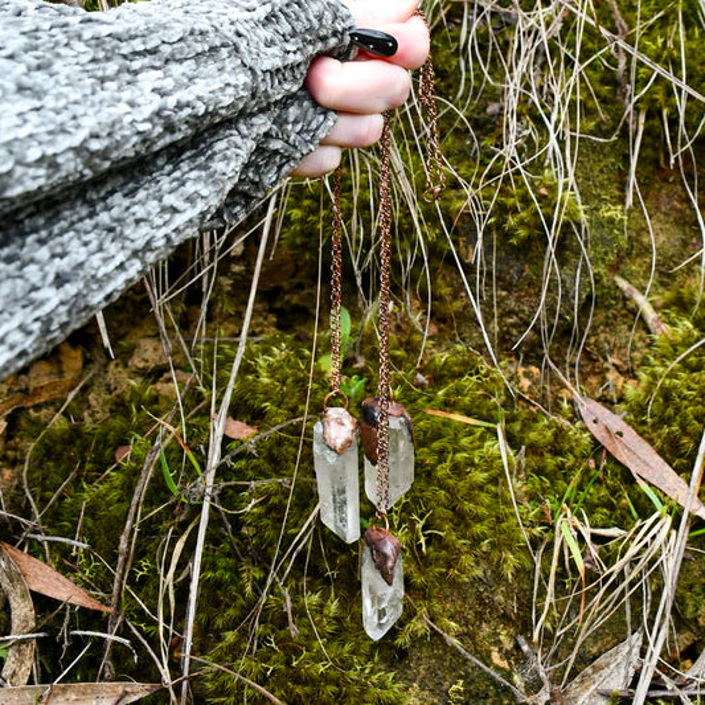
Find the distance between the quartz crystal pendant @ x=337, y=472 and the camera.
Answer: 52.0 cm
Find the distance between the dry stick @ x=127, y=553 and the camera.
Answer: 56.1 cm
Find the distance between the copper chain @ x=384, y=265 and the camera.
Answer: 51.6 cm
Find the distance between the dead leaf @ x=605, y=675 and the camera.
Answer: 54.8 cm
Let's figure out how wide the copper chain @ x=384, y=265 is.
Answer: 0.4 cm
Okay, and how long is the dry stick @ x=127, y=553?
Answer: 12.9 cm
